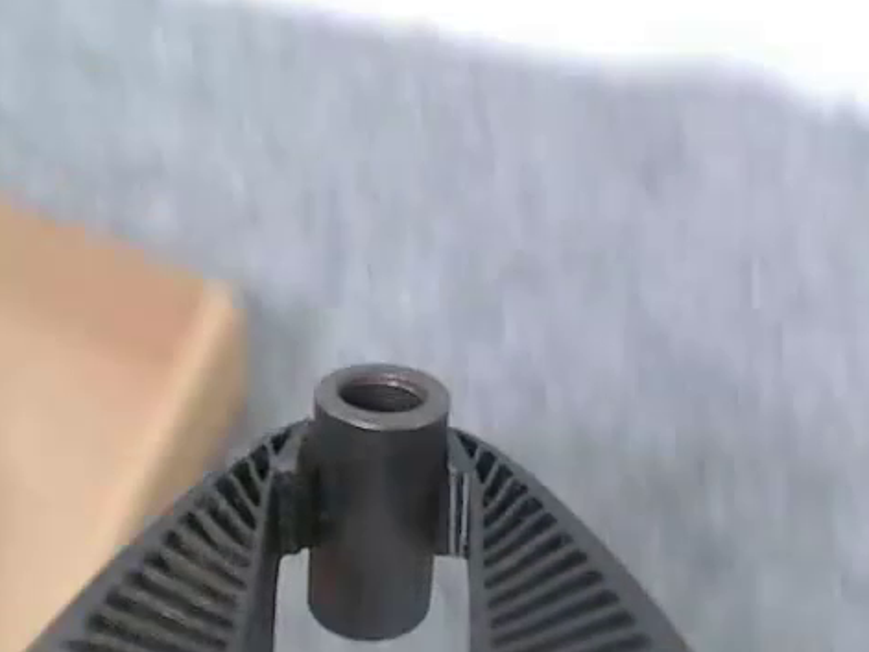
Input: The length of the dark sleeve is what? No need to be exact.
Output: 4 cm
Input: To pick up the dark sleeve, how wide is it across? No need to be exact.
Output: 2 cm
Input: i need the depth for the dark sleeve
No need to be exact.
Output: 11 cm
